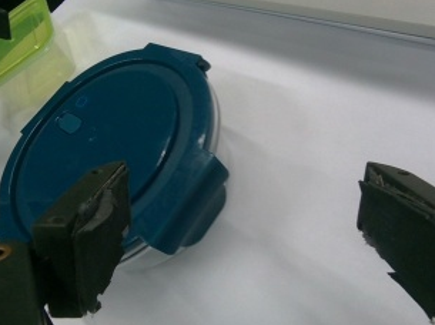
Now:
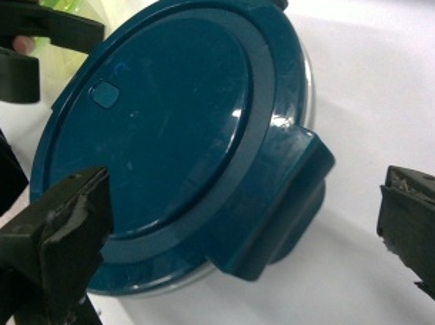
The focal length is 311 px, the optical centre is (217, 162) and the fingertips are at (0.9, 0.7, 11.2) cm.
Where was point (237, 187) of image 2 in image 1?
[163, 190]
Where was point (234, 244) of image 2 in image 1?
[158, 224]
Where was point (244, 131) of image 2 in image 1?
[170, 152]
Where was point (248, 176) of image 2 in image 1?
[171, 182]
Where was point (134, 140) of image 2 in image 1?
[92, 158]
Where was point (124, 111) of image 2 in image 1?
[85, 136]
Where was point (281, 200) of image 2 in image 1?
[192, 196]
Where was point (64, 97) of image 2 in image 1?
[33, 123]
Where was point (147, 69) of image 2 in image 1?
[104, 105]
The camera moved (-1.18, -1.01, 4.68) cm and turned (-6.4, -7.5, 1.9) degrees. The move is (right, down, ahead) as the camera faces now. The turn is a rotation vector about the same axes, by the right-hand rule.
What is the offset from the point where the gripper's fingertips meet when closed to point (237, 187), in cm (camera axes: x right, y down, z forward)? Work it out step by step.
Same point in image 1: (163, 190)
Lens distortion: small
Corrected for the turn = (163, 190) rotated by (6.4, 7.5, -1.9) degrees = (205, 156)
Shift in x = 205 - 237 = -32 px
Pixels from centre = 205 - 217 = -12 px
Depth = (focal length * move right - pixels from centre * move ahead) / shift = (311 * (-1.18) - (-12) * 4.68) / (-32) = (-366.98 - (-56.16)) / (-32) = -310.82 / (-32) = 9.7 cm
Right of the camera = (x - centre x) * depth / focal length = (237 - 217) * 9.7 / 311 = 0.6 cm
Down from the camera = (y - centre y) * depth / focal length = (187 - 162) * 9.7 / 311 = 0.8 cm
From the fingertips = (right, down, depth) - fingertips = (0.6, 0.8, 9.7) - (0.9, 0.7, 11.2) = (-0.3, 0.1, -1.5) cm
Would closing now pinch that exact spot? yes
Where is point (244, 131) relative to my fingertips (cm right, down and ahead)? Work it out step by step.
Same point in image 1: (170, 152)
Lens distortion: small
Corrected for the turn = (170, 152) rotated by (6.4, 7.5, -1.9) degrees = (210, 118)
Shift in x = 210 - 244 = -34 px
Pixels from centre = 210 - 217 = -7 px
Depth = (focal length * move right - pixels from centre * move ahead) / shift = (311 * (-1.18) - (-7) * 4.68) / (-34) = (-366.98 - (-32.76)) / (-34) = -334.22 / (-34) = 9.8 cm
Right of the camera = (x - centre x) * depth / focal length = (244 - 217) * 9.8 / 311 = 0.9 cm
Down from the camera = (y - centre y) * depth / focal length = (131 - 162) * 9.8 / 311 = -1.0 cm
From the fingertips = (right, down, depth) - fingertips = (0.9, -1.0, 9.8) - (0.9, 0.7, 11.2) = (0.0, -1.7, -1.4) cm
Would closing now pinch that exact spot? no
